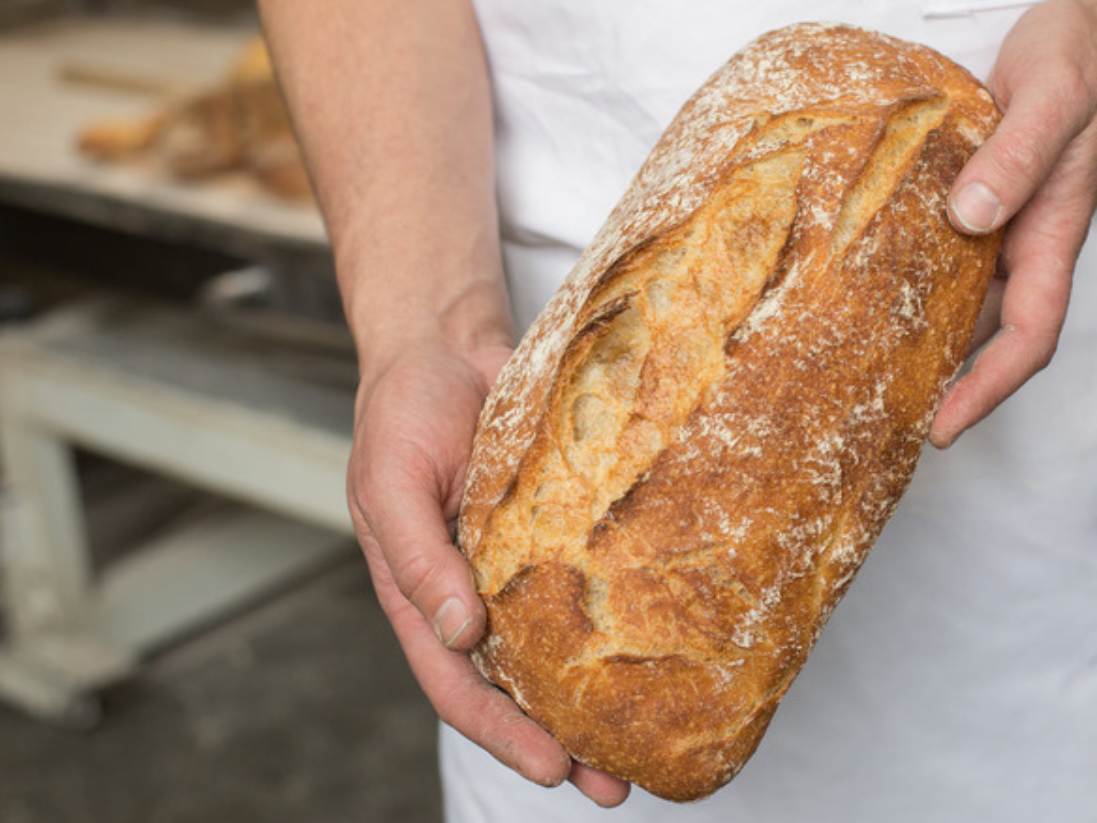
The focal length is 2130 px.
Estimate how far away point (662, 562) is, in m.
0.81
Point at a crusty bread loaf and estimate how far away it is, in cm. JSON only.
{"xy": [724, 403], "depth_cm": 80.5}
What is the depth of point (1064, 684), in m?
1.00
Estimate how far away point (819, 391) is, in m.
0.81
